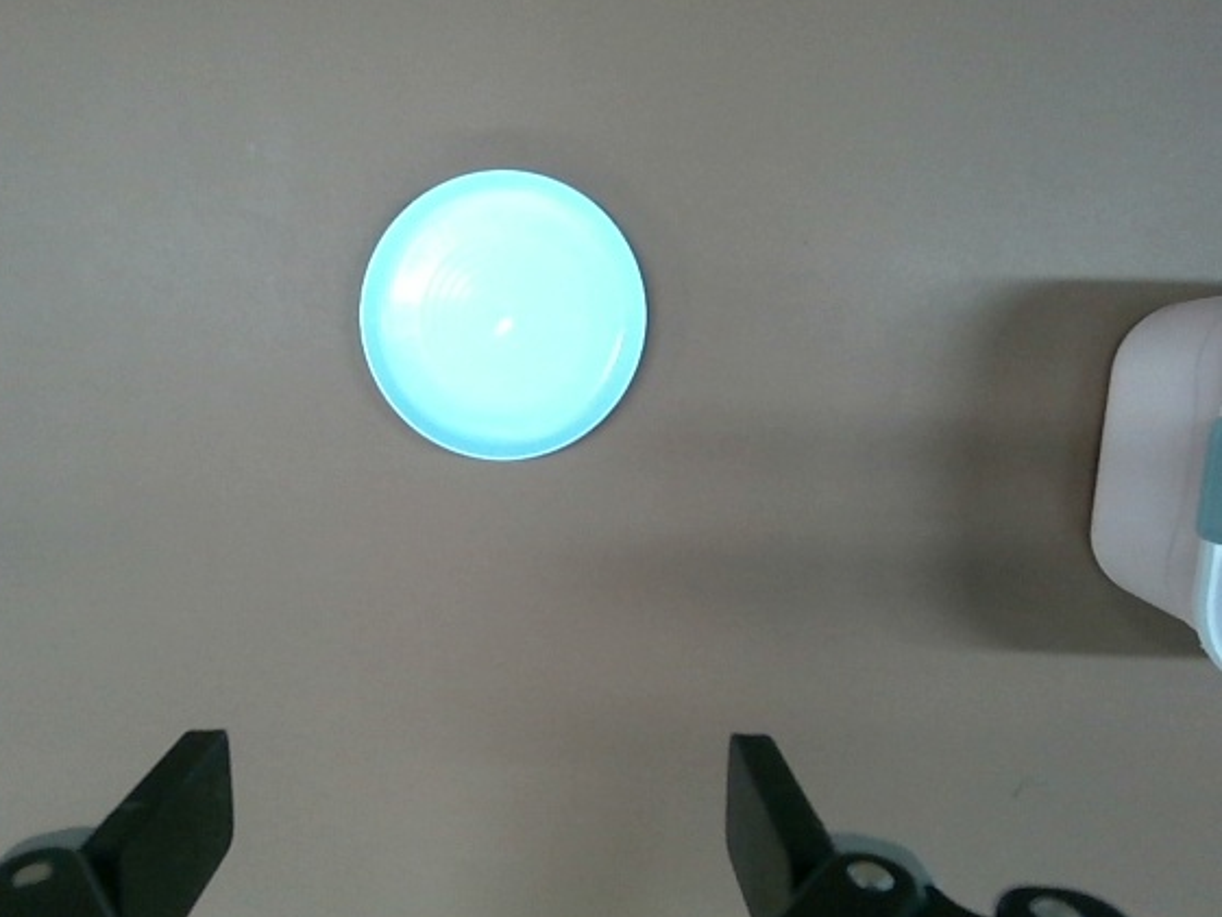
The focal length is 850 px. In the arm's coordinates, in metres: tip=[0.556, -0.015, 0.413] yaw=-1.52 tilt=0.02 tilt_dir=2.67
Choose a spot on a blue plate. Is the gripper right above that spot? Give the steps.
Blue plate: pixel (504, 299)
Where the gripper would land: (524, 487)
Error right in the picture ≈ -0.012 m
Error up in the picture ≈ 0.127 m
Picture right, in the arm's axes = (cos(yaw), sin(yaw)) = (cos(-1.52), sin(-1.52)) = (0.051, -0.999)
Picture up, in the arm's axes = (-sin(yaw), cos(yaw)) = (0.999, 0.051)
Move = error right × picture right + error up × picture up = -0.012 × (0.051, -0.999) + 0.127 × (0.999, 0.051) = (0.126, 0.018) m
Goal = tip + move = (0.556, -0.015) + (0.126, 0.018) = (0.682, 0.003) m
Length of the move = √(0.126² + 0.018²) = 0.127 m
Lined up (within 0.02 m)? 0.127 ≥ 0.02, so no
